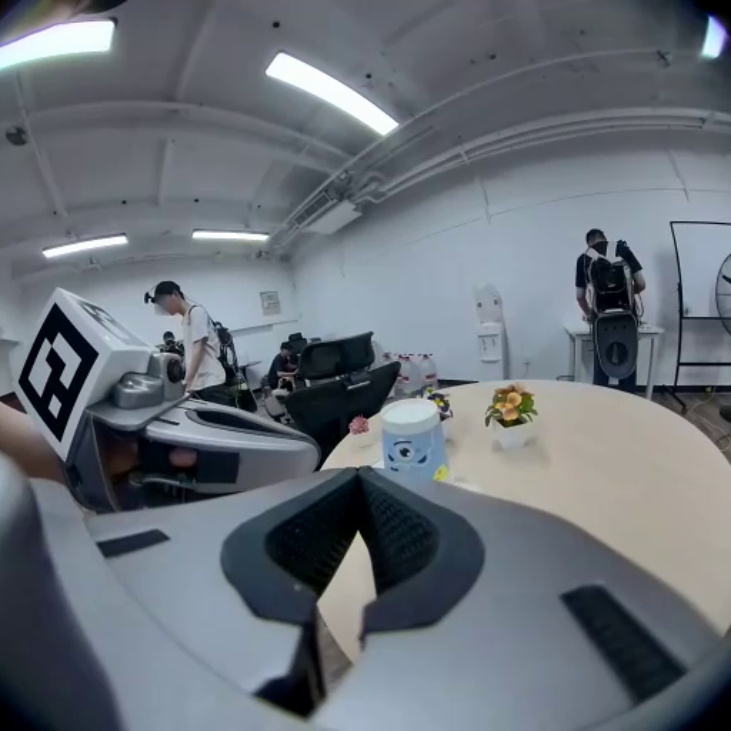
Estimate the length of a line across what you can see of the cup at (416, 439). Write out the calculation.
Actual size ~ 5.6 cm
Endpoints: (381, 439), (444, 439)
Apparent size = 444 - 381 = 63 px
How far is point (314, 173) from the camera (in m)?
2.535
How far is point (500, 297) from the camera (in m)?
2.208
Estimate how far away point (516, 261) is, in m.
1.999
